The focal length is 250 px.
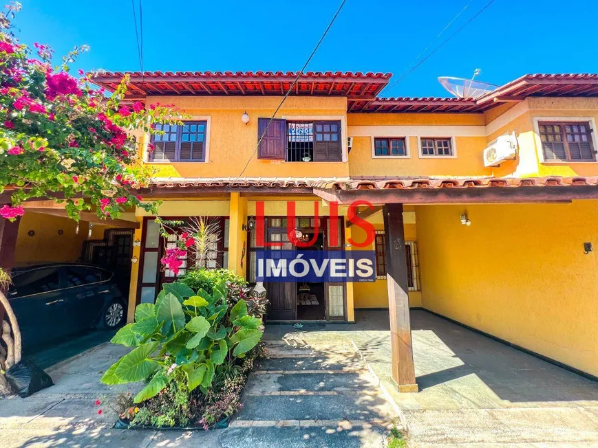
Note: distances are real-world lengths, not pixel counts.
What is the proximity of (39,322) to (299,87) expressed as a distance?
873 centimetres

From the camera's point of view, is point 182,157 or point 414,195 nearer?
point 414,195

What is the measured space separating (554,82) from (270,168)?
27.3 feet

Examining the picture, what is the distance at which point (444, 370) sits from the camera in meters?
4.62

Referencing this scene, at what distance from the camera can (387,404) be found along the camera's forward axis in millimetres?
3708

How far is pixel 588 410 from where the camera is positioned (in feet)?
11.4

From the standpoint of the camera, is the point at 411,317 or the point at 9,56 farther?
the point at 411,317

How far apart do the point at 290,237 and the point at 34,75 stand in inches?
237

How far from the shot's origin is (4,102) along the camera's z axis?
3.06 meters

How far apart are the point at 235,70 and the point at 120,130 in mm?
4589

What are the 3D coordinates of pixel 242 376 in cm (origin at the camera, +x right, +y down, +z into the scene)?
(-95, 256, 417)

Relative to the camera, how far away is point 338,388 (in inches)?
162

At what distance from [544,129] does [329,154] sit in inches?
257

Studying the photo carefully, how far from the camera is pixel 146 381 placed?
154 inches

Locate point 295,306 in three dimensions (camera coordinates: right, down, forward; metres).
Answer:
(-0.11, 2.52, 7.59)

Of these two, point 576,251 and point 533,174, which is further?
point 533,174

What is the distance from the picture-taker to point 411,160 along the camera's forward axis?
8.68 meters

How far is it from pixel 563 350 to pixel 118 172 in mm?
8201

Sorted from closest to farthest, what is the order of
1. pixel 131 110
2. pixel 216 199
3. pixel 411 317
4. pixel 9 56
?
pixel 9 56, pixel 131 110, pixel 216 199, pixel 411 317

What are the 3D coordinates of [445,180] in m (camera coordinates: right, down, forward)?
(2.05, -0.61, 3.51)

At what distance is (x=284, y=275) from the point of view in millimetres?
7664

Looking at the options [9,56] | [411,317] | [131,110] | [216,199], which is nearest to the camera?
[9,56]

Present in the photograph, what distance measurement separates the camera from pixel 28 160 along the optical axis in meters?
3.01
